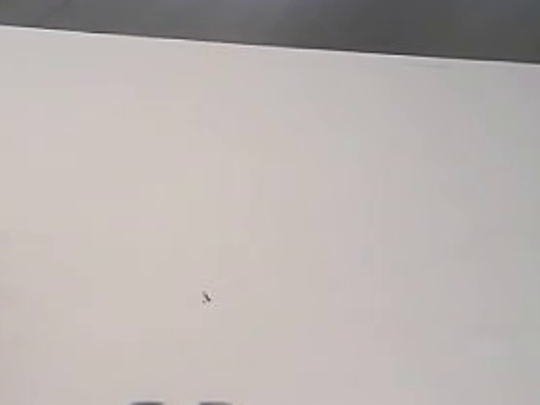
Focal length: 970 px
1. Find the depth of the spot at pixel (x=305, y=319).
430 mm
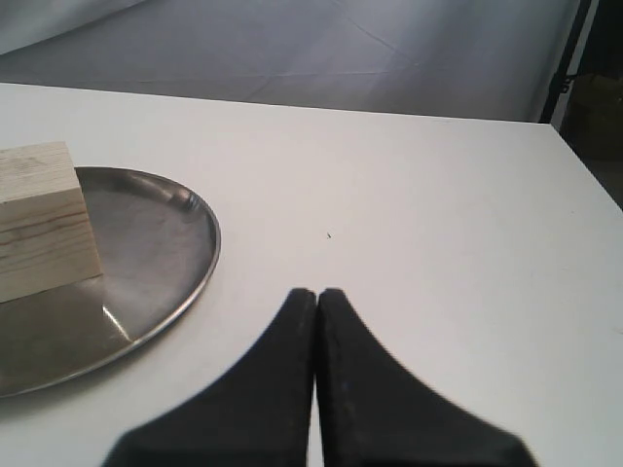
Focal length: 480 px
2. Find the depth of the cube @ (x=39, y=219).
326 mm
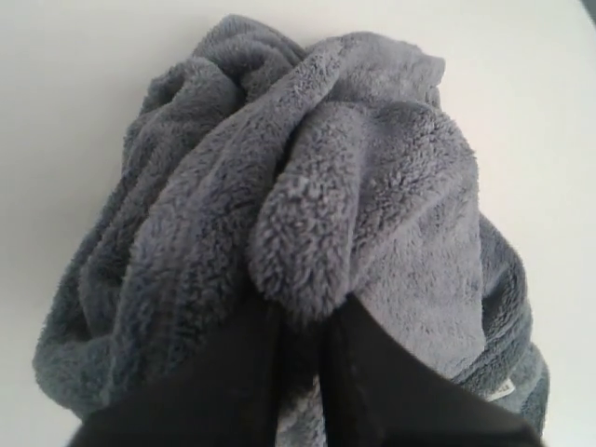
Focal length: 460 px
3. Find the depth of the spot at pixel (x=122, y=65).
314 mm
